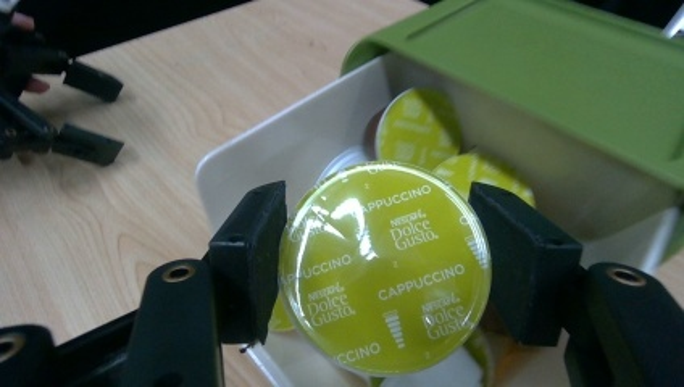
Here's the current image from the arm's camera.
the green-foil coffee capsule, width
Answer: 44 mm
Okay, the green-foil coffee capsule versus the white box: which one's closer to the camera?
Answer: The green-foil coffee capsule
